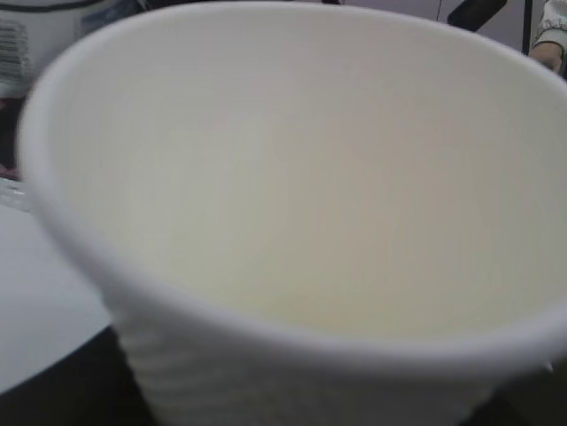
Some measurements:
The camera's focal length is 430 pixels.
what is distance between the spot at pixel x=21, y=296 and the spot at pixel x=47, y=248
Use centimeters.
5.8 centimetres
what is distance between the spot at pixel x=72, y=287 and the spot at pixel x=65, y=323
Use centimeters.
3.7 centimetres
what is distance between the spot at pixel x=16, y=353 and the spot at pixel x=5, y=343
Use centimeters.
1.3 centimetres
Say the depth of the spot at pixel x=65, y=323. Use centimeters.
30.6 centimetres
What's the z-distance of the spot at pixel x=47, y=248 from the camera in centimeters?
37.2 centimetres
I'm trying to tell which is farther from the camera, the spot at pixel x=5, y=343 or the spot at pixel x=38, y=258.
the spot at pixel x=38, y=258
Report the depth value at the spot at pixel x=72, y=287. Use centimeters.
33.6 centimetres
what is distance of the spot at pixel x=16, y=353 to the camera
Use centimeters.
28.2 centimetres
